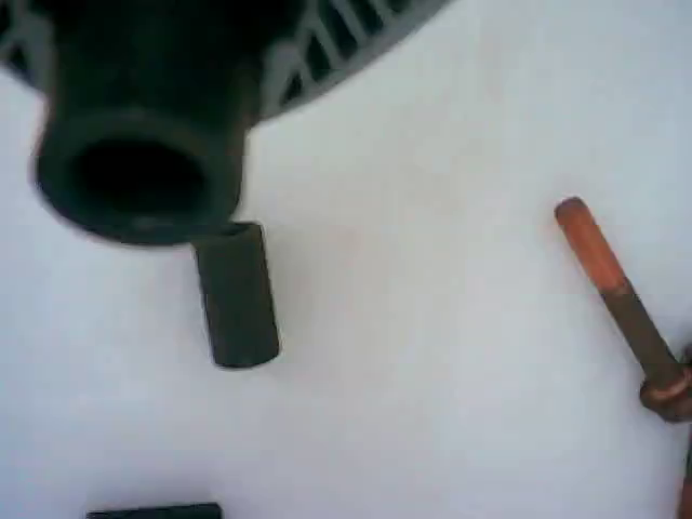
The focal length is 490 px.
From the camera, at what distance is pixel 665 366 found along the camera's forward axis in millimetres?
239

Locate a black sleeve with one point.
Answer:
(141, 163)

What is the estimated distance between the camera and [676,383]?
0.238m

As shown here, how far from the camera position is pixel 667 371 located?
0.784ft
